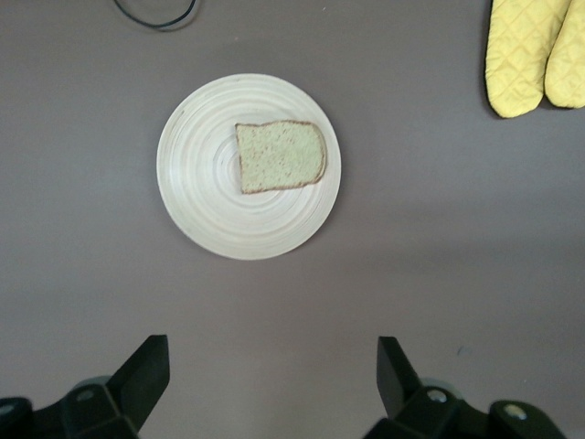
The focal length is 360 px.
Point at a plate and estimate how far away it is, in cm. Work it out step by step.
Position in the image: (234, 224)
Endpoints: (248, 74), (248, 259)
Span in pixels = 259 - 74 = 185 px
True span ≈ 30.2 cm
Depth = focal length * true span / span in pixels = 360 * 30.2 / 185 = 58.8 cm
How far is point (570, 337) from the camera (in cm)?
64.6
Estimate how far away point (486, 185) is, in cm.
61.7
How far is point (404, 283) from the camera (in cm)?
63.6
